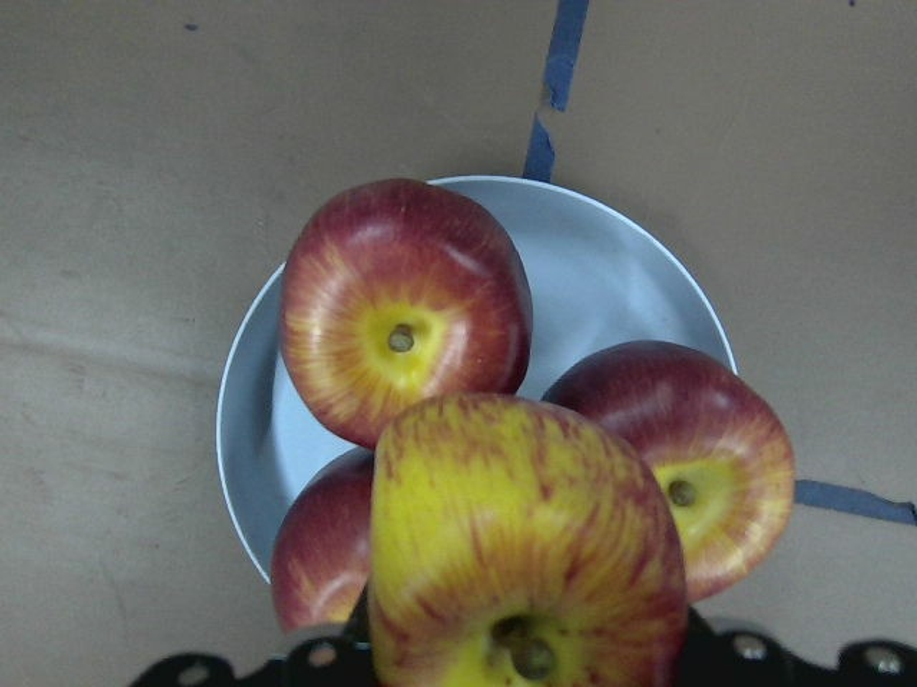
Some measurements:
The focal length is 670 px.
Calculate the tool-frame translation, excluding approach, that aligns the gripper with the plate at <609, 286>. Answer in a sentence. To center the plate at <609, 286> on the tool axis, the gripper moves 4.1 cm to the right and 6.9 cm up.
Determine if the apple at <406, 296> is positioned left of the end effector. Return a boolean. True
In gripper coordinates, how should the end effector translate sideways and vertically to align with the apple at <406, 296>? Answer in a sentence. To center the apple at <406, 296> on the tool axis, the gripper moves 2.6 cm to the left and 6.8 cm up.
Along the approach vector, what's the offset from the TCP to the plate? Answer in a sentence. For the fingertips to be even with the plate, the arm must advance 8.6 cm.
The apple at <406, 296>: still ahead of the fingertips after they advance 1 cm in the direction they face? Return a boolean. True
